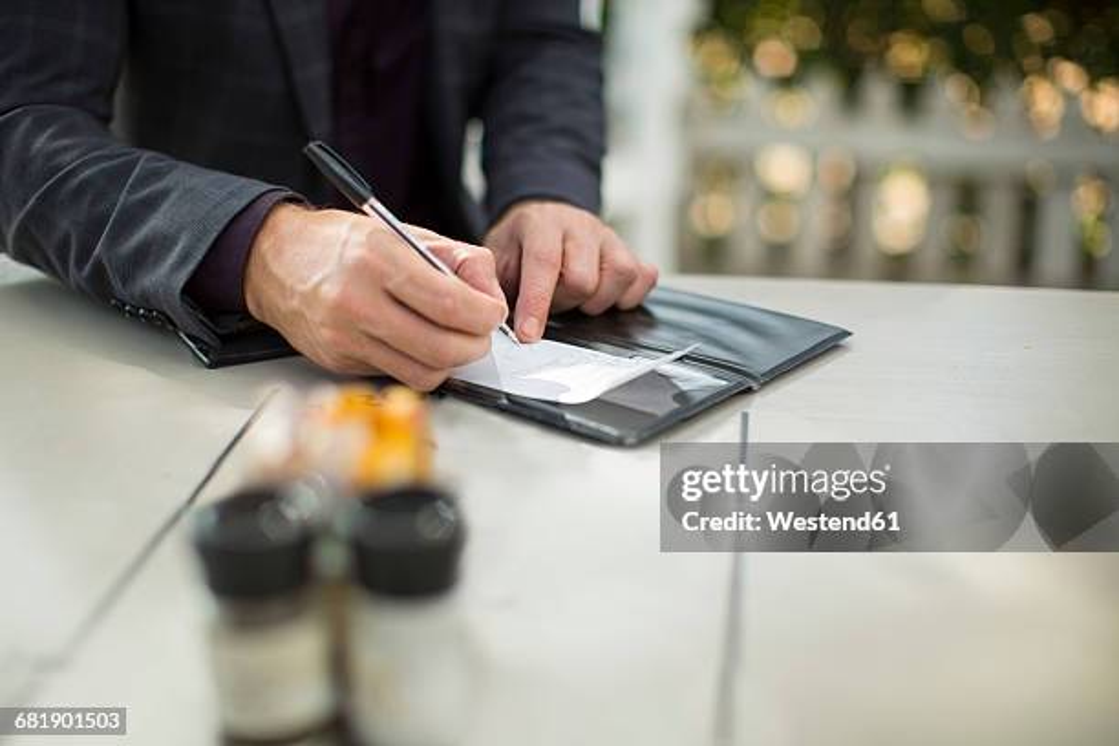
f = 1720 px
1. Distance of the leather folder at (637, 331) from camera < 0.42 m? Yes or no?
No.
2. Camera-to-pen at (373, 205) range in meters?
Approx. 0.724 m.
3. How far back from the lens is the black shaker lid at (255, 543) in meters?
Approx. 0.475 m.
